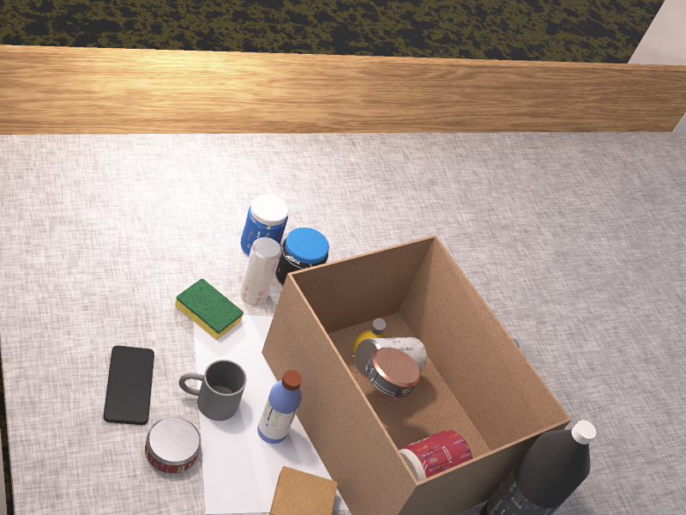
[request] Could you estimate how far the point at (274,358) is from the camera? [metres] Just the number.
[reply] 1.60
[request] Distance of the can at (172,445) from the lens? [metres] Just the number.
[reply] 1.44
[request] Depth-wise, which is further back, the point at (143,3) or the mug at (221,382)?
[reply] point at (143,3)
